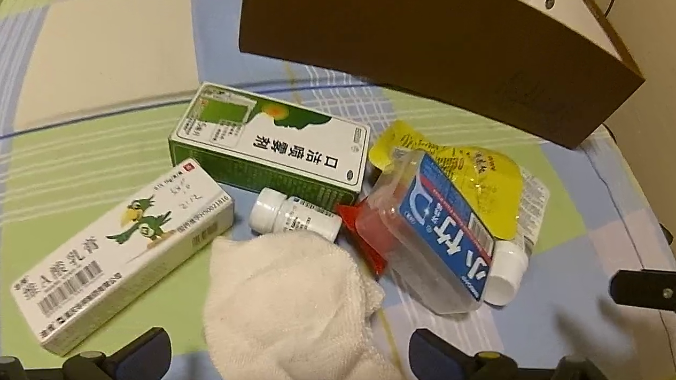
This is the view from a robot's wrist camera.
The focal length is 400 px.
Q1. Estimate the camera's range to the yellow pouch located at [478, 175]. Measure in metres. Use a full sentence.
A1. Along the camera's viewing axis, the yellow pouch located at [478, 175] is 0.241m out.

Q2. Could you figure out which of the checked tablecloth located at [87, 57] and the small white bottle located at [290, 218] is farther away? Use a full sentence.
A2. Out of the checked tablecloth located at [87, 57] and the small white bottle located at [290, 218], the one further from the camera is the checked tablecloth.

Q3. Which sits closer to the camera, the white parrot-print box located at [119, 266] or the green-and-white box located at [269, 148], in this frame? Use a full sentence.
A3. In the depth comparison of the white parrot-print box located at [119, 266] and the green-and-white box located at [269, 148], the closer one is the white parrot-print box.

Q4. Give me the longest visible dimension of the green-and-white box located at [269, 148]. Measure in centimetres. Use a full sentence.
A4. Judging from the image, the green-and-white box located at [269, 148] is about 11.4cm long.

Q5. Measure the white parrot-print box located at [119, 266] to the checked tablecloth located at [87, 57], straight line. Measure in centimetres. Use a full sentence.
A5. The actual distance between the white parrot-print box located at [119, 266] and the checked tablecloth located at [87, 57] is close to 20.1cm.

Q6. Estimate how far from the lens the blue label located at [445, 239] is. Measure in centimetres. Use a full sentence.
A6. The estimated depth of the blue label located at [445, 239] from the camera is 19.5cm.

